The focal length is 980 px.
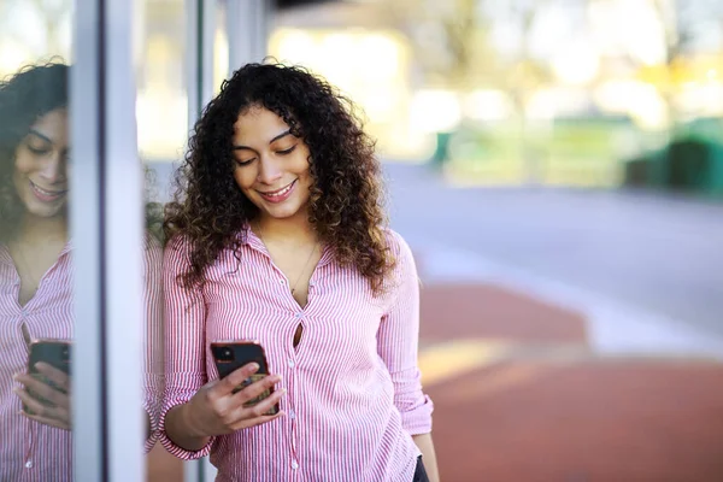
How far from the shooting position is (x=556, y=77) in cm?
3647

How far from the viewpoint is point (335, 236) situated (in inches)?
73.3

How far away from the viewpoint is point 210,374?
176 centimetres

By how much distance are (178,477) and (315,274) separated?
192 cm

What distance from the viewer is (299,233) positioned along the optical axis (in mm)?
1882

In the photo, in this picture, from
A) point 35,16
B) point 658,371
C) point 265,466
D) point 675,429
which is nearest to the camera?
point 35,16

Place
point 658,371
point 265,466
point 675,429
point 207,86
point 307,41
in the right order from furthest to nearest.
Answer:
point 307,41, point 658,371, point 675,429, point 207,86, point 265,466

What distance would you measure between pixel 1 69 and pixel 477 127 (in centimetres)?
3538

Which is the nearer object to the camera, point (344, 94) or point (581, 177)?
point (344, 94)

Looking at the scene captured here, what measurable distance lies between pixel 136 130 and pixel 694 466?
3.99 m

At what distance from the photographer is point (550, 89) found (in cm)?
3647

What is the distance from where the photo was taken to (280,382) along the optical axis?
167 cm

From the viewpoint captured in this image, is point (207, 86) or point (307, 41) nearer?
point (207, 86)

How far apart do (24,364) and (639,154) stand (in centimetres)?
2536

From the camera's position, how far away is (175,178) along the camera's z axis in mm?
2066

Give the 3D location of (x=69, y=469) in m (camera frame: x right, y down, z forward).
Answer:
(-0.44, 0.34, 1.46)

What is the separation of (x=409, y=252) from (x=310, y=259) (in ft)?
0.77

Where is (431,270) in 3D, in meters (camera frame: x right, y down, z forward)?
(0.84, 0.35, 11.69)

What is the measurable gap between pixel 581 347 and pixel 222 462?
6010mm

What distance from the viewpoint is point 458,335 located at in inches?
311

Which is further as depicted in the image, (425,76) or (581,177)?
(425,76)

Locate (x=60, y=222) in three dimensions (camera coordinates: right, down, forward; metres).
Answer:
(-0.43, -0.03, 1.39)

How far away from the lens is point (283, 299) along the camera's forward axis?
1757mm
